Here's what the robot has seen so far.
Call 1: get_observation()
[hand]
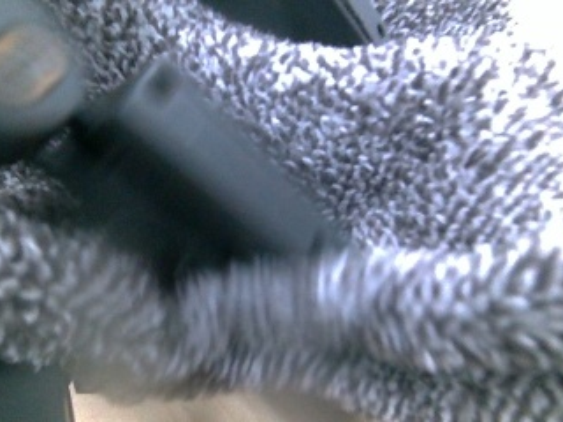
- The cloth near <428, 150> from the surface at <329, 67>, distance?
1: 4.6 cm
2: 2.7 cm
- 2: 2.7 cm
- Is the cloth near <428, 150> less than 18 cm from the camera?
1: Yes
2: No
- 1: Yes
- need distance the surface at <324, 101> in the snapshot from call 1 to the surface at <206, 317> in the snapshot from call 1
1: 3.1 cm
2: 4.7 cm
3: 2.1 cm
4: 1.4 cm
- 2: 4.7 cm
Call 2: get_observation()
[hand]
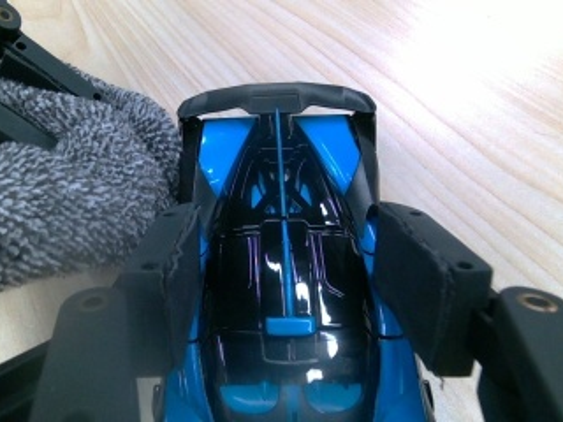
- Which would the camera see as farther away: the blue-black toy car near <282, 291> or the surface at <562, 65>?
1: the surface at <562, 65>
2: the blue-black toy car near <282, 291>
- 1: the surface at <562, 65>
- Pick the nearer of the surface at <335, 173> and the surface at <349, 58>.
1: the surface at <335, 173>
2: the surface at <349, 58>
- 1: the surface at <335, 173>
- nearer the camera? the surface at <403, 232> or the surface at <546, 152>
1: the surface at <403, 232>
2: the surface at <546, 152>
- 1: the surface at <403, 232>
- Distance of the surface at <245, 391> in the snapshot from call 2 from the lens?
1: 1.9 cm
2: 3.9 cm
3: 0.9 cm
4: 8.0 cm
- 4: 8.0 cm
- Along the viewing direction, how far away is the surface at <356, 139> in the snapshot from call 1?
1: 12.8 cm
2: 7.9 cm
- 2: 7.9 cm
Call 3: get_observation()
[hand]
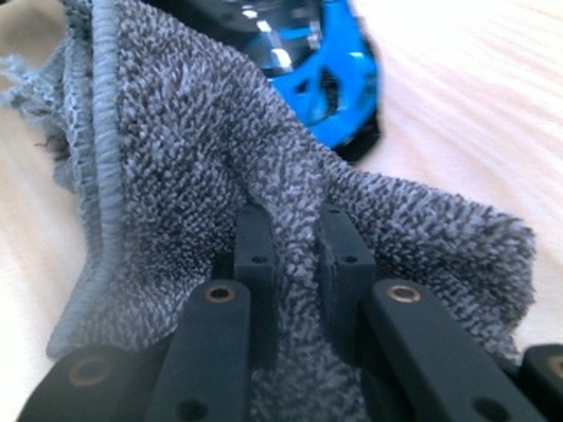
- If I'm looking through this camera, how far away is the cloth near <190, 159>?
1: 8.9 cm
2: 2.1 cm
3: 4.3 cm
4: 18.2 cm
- 1: 8.9 cm
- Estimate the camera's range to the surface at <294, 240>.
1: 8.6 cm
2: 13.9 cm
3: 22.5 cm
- 1: 8.6 cm
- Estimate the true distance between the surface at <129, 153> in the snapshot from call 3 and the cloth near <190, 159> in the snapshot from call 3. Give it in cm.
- 1.4 cm
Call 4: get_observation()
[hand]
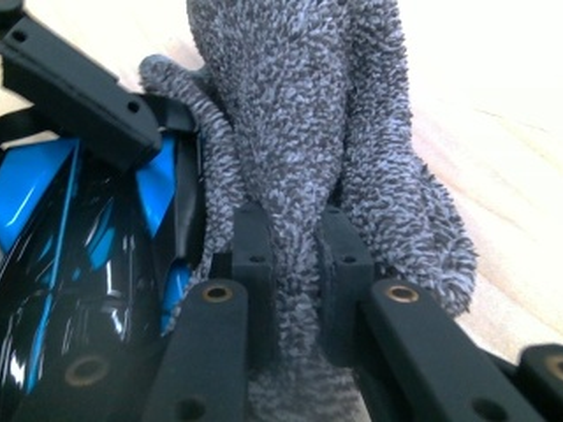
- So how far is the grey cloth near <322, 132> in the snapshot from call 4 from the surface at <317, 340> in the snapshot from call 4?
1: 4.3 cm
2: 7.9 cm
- 1: 4.3 cm
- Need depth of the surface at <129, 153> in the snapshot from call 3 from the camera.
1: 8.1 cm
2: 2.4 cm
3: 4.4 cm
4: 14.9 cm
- 1: 8.1 cm
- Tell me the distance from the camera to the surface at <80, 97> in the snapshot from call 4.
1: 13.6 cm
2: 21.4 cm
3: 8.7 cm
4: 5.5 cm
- 3: 8.7 cm
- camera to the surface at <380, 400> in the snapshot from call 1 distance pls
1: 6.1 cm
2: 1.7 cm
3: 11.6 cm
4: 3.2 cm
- 1: 6.1 cm
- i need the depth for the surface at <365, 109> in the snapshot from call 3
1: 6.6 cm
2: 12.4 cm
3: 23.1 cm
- 2: 12.4 cm
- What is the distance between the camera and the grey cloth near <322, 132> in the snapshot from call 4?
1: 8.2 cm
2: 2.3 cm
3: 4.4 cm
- 1: 8.2 cm
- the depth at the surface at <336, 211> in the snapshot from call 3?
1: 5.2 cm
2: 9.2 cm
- 2: 9.2 cm
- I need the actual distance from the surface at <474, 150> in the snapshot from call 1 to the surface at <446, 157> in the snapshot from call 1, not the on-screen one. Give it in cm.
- 0.6 cm
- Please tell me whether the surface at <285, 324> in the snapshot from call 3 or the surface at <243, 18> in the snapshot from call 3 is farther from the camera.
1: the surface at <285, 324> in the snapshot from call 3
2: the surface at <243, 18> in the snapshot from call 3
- 2: the surface at <243, 18> in the snapshot from call 3
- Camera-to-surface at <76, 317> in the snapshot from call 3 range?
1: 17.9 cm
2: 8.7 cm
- 2: 8.7 cm
